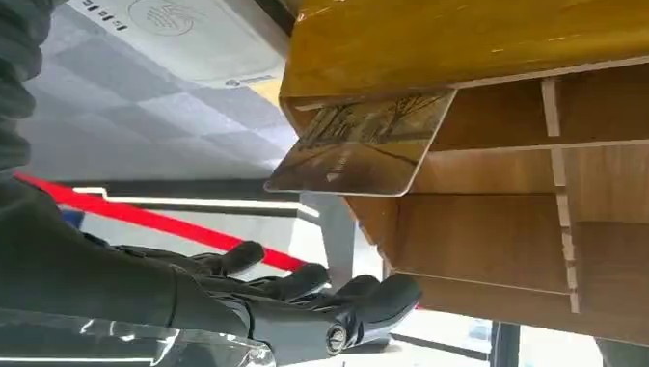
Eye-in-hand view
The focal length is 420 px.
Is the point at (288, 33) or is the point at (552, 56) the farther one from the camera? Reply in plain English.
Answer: My answer is the point at (288, 33).
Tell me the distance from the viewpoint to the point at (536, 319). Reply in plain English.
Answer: The point at (536, 319) sits about 238 millimetres away.
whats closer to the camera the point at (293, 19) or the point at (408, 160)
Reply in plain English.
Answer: the point at (408, 160)
